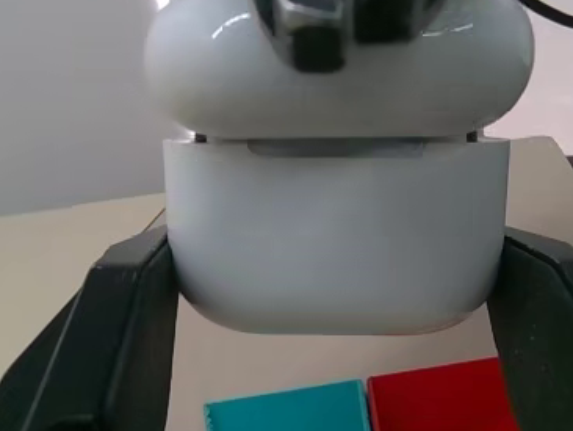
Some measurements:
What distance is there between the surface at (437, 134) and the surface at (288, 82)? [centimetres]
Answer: around 2 centimetres
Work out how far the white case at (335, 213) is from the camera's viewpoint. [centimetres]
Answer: around 8 centimetres
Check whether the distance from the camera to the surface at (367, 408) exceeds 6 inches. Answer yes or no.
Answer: yes
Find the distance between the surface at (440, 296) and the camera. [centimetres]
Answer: around 9 centimetres
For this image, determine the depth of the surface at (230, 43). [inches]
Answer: around 3 inches
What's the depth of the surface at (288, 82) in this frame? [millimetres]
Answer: around 74 millimetres
